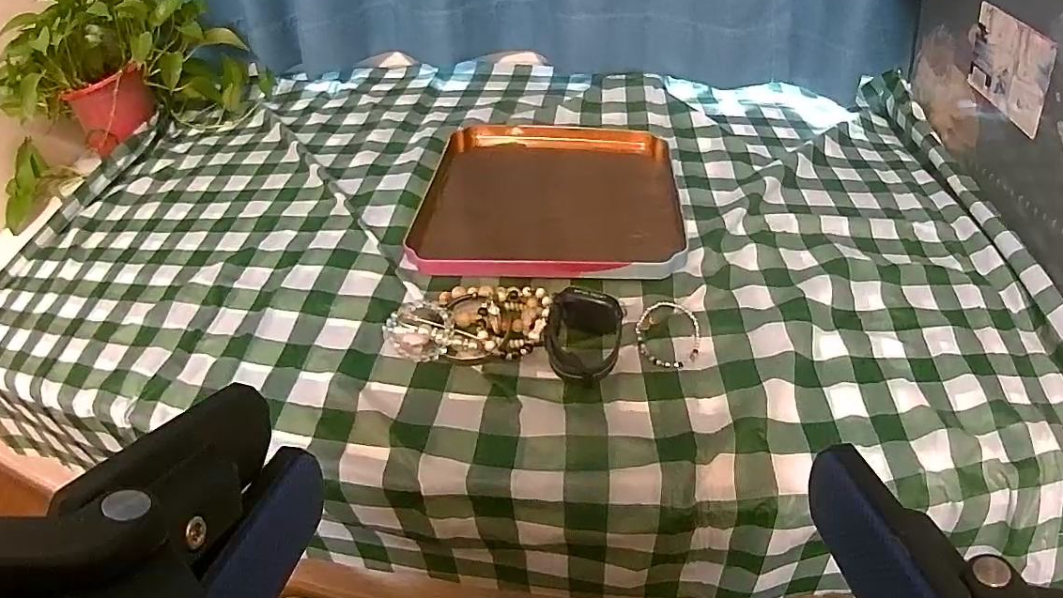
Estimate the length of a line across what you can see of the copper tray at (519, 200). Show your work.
Real size ≈ 26.1 cm
Opposite edges: (424, 200), (679, 202)
Apparent size = √((679 − 424)² + (202 − 200)²) = 255 px
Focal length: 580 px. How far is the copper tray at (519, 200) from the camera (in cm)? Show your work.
Distance from the camera = focal length × real size ÷ apparent size = 580 × 26.1 ÷ 255 = 59.4 cm
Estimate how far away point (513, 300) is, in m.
0.452
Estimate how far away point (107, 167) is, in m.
0.617
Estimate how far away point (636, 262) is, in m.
0.508
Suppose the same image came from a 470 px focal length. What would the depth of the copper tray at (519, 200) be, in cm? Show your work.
Distance from the camera = focal length × real size ÷ apparent size = 470 × 26.1 ÷ 255 = 48.1 cm
